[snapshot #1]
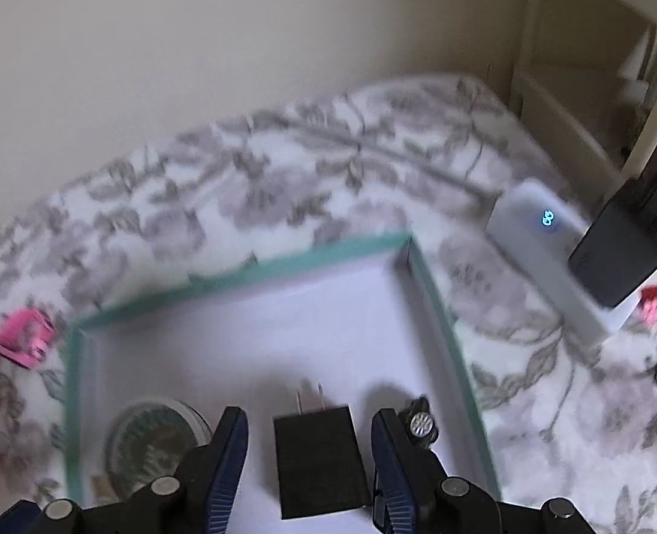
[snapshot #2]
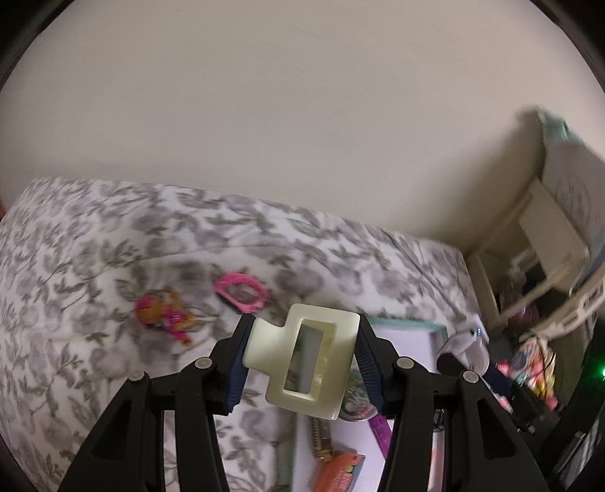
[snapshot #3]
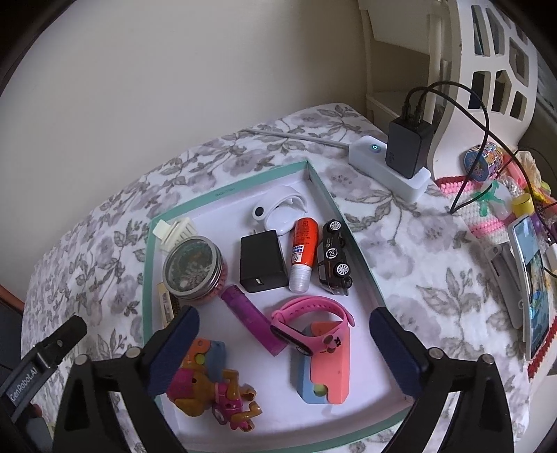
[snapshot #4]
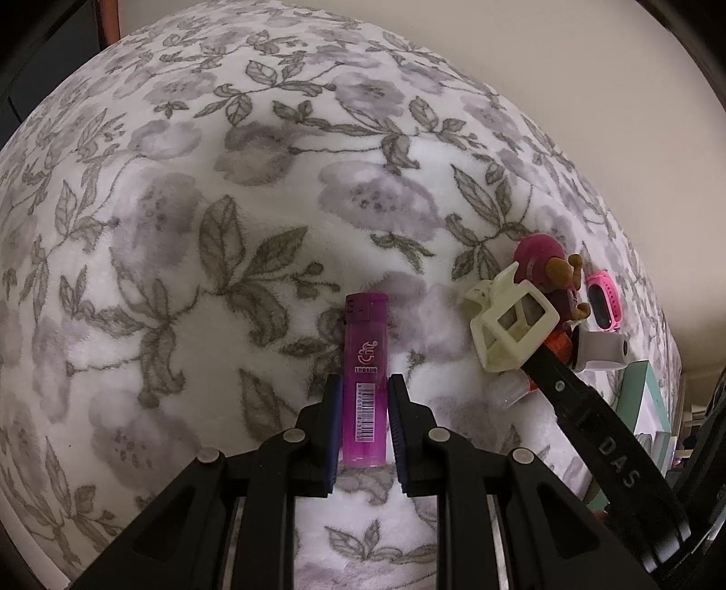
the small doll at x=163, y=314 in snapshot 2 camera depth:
23.3 centimetres
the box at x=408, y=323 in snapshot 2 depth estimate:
30.2 centimetres
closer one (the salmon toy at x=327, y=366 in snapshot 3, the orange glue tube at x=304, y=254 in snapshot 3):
the salmon toy
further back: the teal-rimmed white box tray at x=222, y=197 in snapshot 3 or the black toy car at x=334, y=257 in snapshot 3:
the teal-rimmed white box tray
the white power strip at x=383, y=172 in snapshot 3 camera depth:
24.0 centimetres
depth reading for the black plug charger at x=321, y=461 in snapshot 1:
14.8 centimetres
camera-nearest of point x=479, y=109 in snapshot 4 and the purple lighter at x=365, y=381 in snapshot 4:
the purple lighter at x=365, y=381 in snapshot 4
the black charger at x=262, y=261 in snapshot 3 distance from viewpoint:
19.4 centimetres
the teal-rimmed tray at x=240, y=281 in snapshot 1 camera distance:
21.6 centimetres
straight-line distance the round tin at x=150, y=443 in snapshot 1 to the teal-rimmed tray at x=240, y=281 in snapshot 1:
10.6 centimetres
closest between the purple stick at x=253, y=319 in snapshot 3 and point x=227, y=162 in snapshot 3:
the purple stick at x=253, y=319 in snapshot 3
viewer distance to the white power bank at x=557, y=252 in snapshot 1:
20.0 centimetres
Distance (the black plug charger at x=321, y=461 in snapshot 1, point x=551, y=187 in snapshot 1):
27.4 centimetres
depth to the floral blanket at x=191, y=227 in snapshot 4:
12.2 centimetres
